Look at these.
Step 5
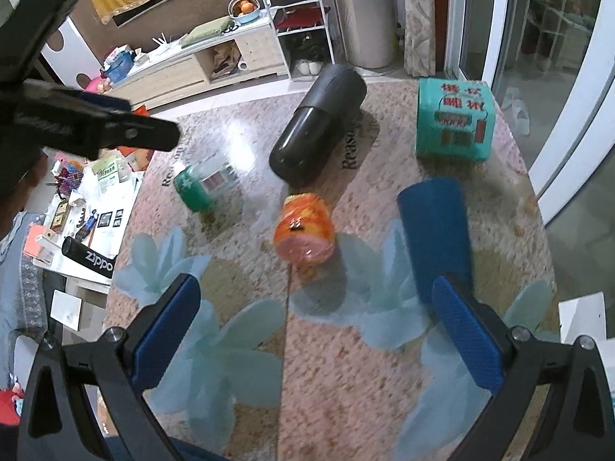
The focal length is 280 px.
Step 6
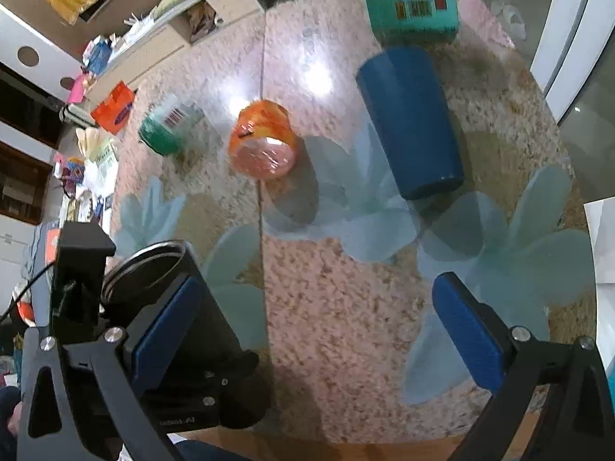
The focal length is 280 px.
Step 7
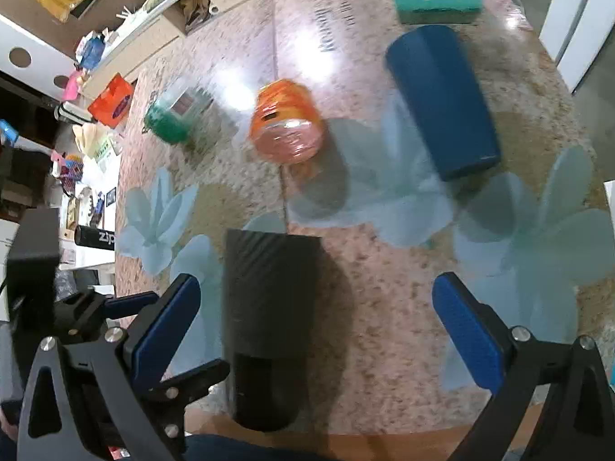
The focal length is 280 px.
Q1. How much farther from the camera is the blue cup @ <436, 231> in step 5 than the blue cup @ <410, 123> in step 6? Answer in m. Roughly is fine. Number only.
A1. 0.05

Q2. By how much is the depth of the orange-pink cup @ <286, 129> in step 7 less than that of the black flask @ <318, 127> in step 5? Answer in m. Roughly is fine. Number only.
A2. 0.11

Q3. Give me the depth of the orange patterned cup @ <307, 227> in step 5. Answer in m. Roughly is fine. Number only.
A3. 0.27

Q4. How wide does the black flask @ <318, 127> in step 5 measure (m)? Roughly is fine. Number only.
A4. 0.07

